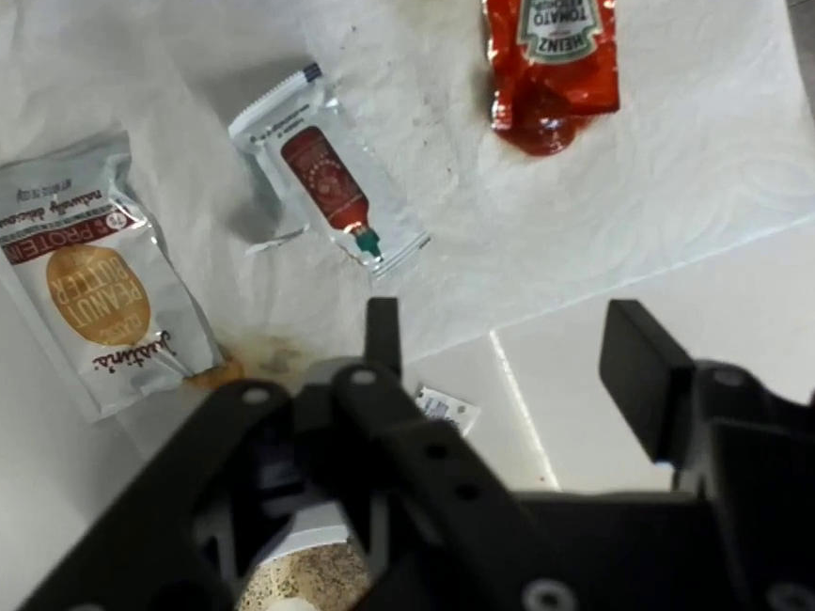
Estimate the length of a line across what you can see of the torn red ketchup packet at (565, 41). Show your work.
True size ≈ 4.0 cm
Edge pixels: (486, 47), (615, 38)
Size in the image = √((615 − 486)² + (47 − 38)²) = 129 px
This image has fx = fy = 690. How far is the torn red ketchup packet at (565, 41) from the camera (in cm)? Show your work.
Distance = focal length × true size / size in the image = 690 × 4.0 / 129 = 21.4 cm
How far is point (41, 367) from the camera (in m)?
0.281
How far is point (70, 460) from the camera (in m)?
0.300
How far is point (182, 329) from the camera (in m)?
0.265
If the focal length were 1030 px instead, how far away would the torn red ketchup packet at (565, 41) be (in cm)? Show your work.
Distance = focal length × true size / size in the image = 1030 × 4.0 / 129 = 31.9 cm
